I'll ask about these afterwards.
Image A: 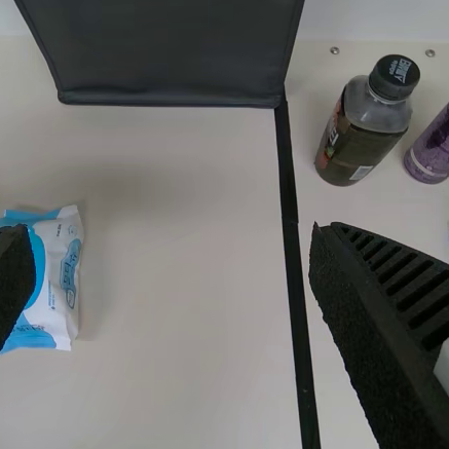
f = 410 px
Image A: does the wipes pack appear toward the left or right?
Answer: Left
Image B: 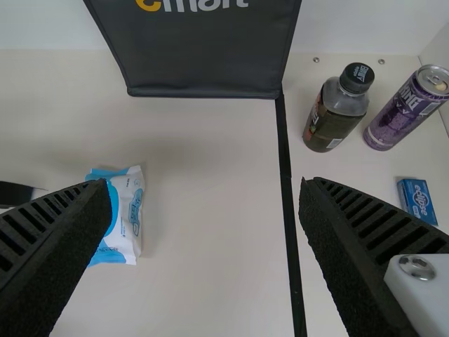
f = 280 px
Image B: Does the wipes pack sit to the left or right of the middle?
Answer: Left
